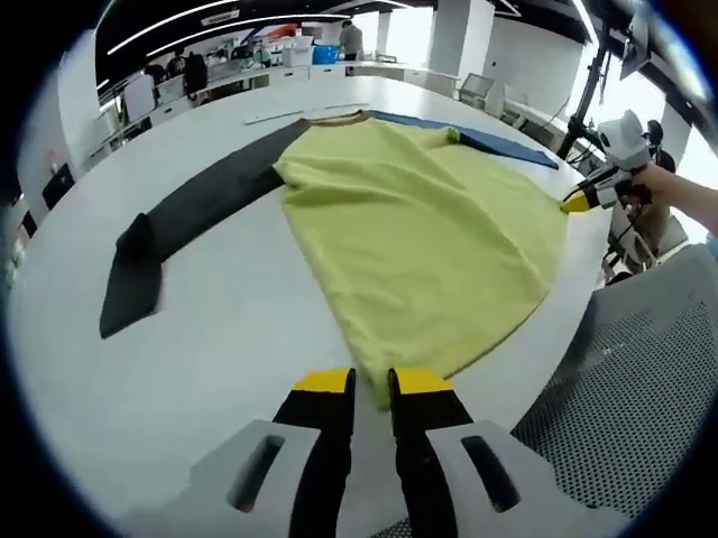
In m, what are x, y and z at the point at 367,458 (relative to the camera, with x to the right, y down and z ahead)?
(-0.001, 0.097, 0.091)

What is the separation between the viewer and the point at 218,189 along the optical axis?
0.215 meters

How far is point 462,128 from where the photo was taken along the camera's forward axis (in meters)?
0.420

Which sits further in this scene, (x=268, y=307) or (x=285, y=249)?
(x=285, y=249)

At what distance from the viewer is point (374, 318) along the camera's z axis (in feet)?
0.463

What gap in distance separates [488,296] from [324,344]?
11.8 cm

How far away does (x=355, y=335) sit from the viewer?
13.4 cm

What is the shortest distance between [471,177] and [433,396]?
0.269 meters

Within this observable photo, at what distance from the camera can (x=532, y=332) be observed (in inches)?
5.54

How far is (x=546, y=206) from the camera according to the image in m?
0.253

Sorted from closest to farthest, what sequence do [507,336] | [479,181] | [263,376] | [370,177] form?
[263,376], [507,336], [370,177], [479,181]

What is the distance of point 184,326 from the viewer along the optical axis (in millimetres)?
123

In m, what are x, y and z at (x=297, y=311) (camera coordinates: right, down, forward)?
(-0.044, 0.027, 0.141)

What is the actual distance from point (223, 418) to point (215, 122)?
2.015 ft

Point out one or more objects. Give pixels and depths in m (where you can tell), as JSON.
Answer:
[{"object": "mesh chair", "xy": [628, 392]}, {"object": "spread garment", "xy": [414, 235], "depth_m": 0.188}, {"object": "white table", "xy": [224, 325], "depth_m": 0.129}]

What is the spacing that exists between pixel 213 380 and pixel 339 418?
3.53 inches

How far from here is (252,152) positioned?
273 mm
